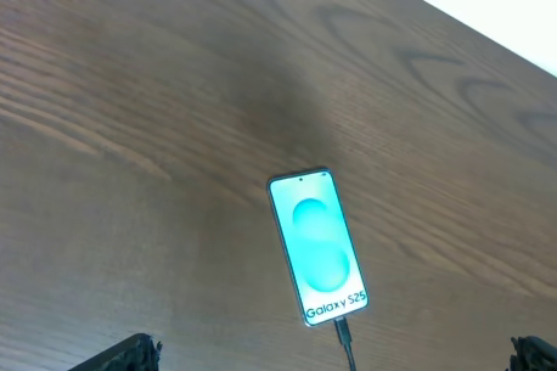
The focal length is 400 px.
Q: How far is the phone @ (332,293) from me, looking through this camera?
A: About 38.4 cm.
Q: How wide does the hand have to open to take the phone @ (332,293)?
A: About 6.8 cm.
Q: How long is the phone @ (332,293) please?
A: About 14.6 cm.
